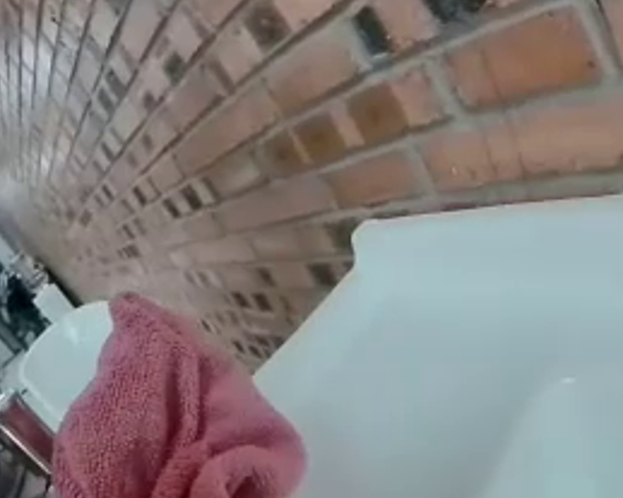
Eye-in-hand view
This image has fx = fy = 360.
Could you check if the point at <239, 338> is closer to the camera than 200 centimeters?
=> Yes
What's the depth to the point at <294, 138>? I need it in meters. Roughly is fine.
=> 0.45 meters
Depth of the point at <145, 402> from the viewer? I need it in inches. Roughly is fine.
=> 3 inches
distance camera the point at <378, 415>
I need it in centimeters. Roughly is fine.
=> 27 centimeters
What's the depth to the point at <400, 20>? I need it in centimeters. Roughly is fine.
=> 30 centimeters
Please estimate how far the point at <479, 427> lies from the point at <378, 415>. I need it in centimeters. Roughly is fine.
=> 7 centimeters
